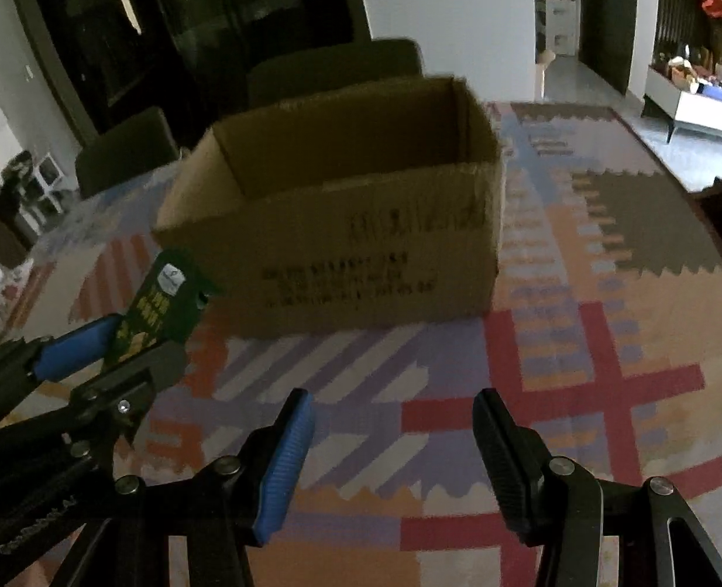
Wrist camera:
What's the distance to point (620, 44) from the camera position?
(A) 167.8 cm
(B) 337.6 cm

(A) 167.8 cm

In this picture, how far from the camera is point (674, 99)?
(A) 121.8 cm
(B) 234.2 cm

(A) 121.8 cm

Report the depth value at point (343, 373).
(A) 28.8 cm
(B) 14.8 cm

(A) 28.8 cm

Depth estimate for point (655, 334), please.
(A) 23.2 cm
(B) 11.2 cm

(A) 23.2 cm

